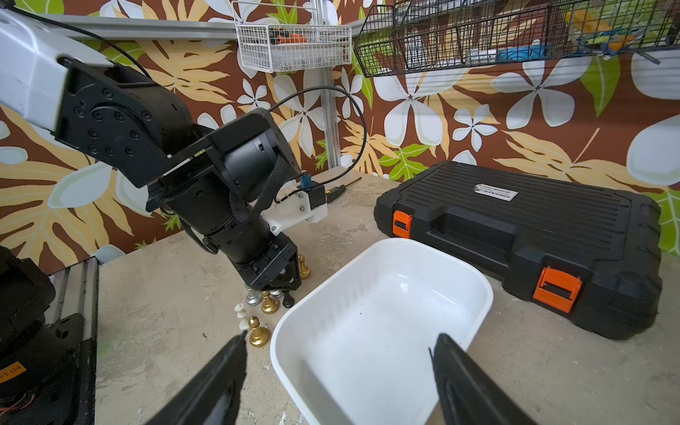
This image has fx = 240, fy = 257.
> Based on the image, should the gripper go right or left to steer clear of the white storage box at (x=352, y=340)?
Left
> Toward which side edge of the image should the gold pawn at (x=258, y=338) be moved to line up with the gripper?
Right
